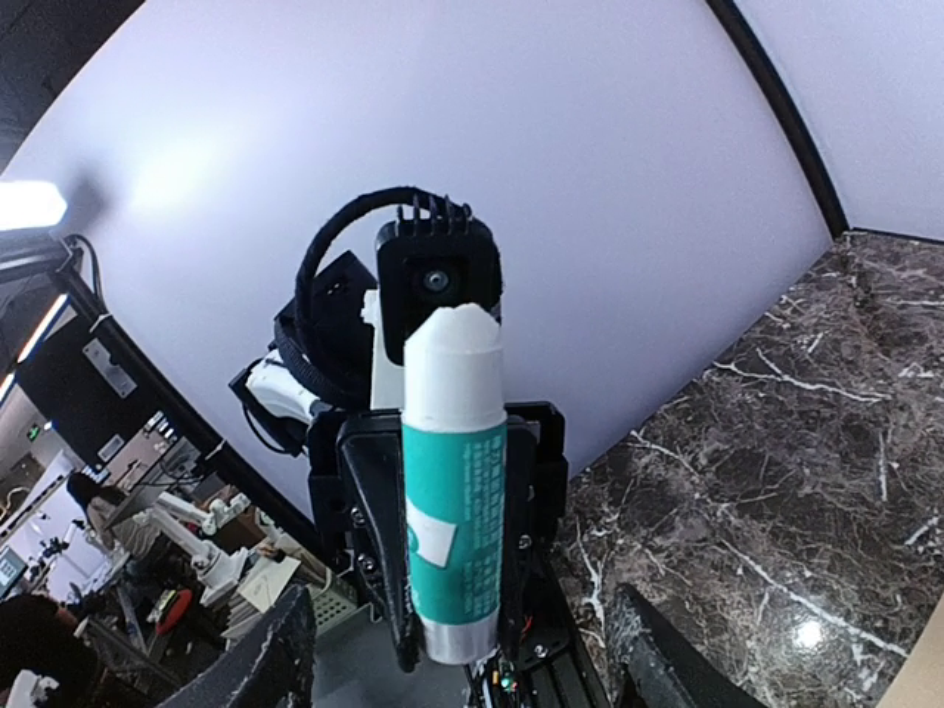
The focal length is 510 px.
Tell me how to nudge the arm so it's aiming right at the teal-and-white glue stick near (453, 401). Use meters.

left by 0.001, up by 0.036

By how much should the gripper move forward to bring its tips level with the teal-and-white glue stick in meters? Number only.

0.023

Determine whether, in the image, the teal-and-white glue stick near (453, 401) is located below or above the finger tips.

above

